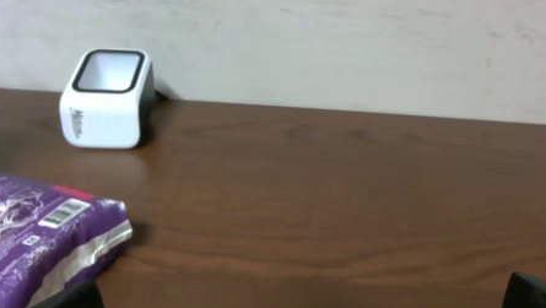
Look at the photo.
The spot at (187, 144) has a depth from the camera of 49.8 cm.
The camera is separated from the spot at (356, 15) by 53.8 cm.
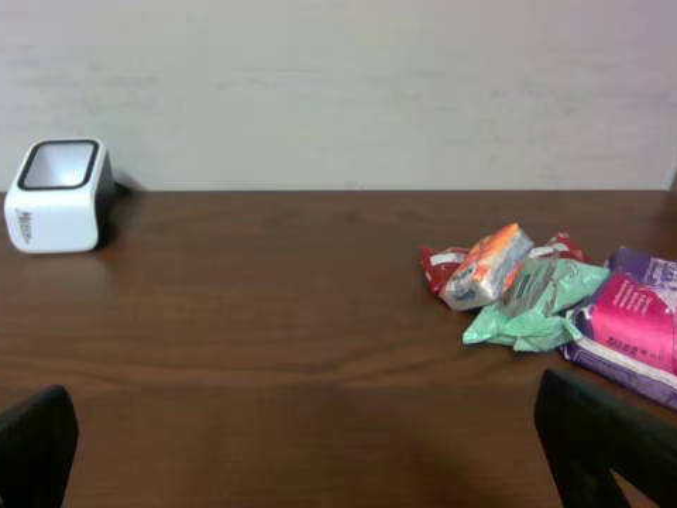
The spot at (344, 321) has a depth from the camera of 38.4 cm.
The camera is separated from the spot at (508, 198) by 62.2 cm.
